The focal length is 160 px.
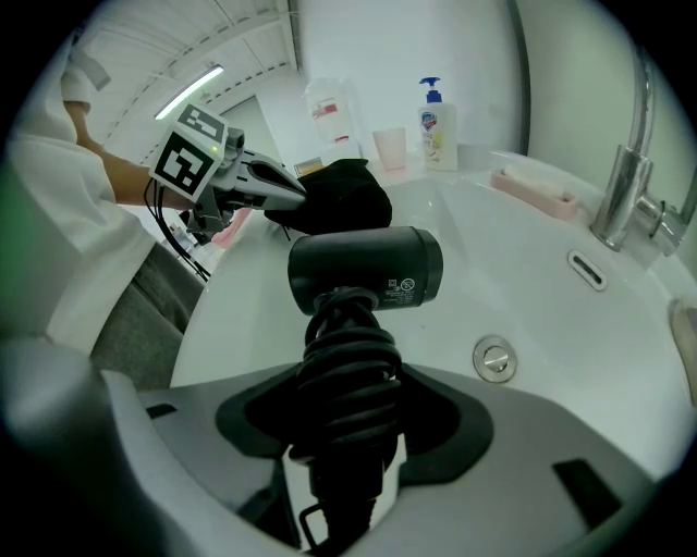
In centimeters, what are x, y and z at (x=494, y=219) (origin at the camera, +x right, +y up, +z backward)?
(21.1, 9.1, -18.3)

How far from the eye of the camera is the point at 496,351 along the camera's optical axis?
0.541 ft

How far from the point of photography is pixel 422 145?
32.2cm

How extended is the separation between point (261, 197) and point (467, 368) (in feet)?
1.10

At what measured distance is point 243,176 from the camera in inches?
6.23

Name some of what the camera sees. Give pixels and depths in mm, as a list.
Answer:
- barrel (365, 268): 118 mm

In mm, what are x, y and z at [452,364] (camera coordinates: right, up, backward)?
(133, -107, -177)

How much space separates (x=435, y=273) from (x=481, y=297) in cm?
17.1

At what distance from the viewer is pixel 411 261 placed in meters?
0.12

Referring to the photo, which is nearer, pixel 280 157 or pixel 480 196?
pixel 480 196

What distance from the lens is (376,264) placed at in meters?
0.12

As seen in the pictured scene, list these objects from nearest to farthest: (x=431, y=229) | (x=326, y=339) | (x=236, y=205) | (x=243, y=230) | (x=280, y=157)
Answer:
1. (x=326, y=339)
2. (x=236, y=205)
3. (x=243, y=230)
4. (x=431, y=229)
5. (x=280, y=157)

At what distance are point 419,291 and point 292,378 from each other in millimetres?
106

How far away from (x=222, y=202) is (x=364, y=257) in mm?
188

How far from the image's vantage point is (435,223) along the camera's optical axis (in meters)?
0.30

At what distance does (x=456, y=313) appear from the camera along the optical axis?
0.21 meters

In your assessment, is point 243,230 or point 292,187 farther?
point 243,230

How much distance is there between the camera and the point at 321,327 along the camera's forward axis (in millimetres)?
103
